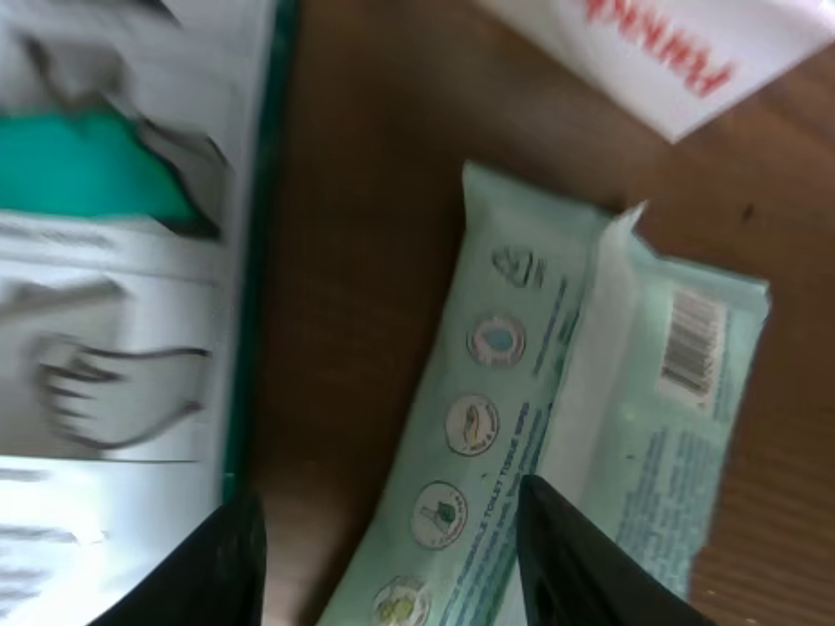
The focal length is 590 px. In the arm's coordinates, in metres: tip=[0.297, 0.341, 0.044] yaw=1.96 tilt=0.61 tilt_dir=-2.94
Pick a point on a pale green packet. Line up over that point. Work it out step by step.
Pale green packet: at (423, 583)
Where the gripper would land: (354, 496)
Gap right in the picture ≈ 0.014 m
Gap up in the picture ≈ -0.016 m
Picture right, in the arm's axes = (cos(yaw), sin(yaw)) = (cos(1.96), sin(1.96)) = (-0.379, 0.925)
Picture up, in the arm's axes = (-sin(yaw), cos(yaw)) = (-0.925, -0.379)
Move = gap right × picture right + gap up × picture up = 0.014 × (-0.379, 0.925) + (-0.016) × (-0.925, -0.379) = (0.009, 0.019) m
Target = tip + move = (0.297, 0.341) + (0.009, 0.019) = (0.306, 0.360) m
Distance to move = √(0.009² + 0.019²) = 0.021 m
Already lined up (within 0.02 m)? 0.021 ≥ 0.02, so no
